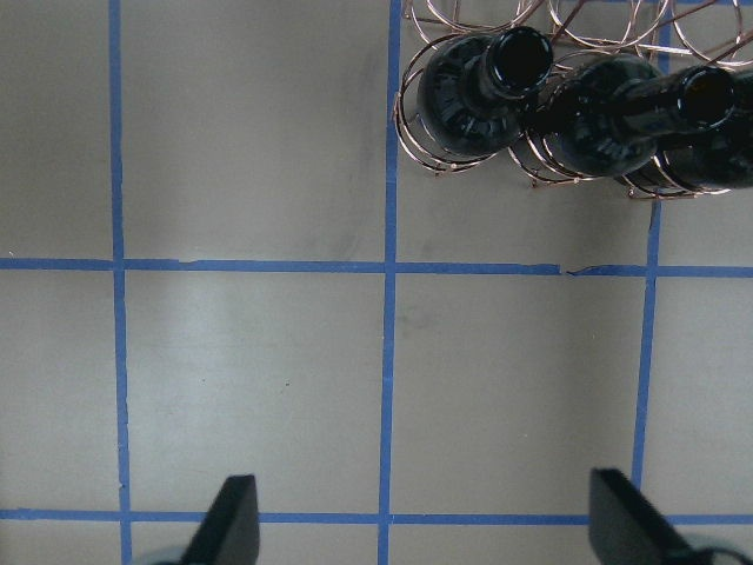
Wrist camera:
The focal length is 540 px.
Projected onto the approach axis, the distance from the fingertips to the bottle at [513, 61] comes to 0.083 m.
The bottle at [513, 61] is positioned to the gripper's right.
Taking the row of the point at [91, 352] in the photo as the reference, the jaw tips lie below it.
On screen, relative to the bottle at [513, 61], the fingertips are lower.
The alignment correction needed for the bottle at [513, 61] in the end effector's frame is 0.045 m to the right and 0.145 m up.
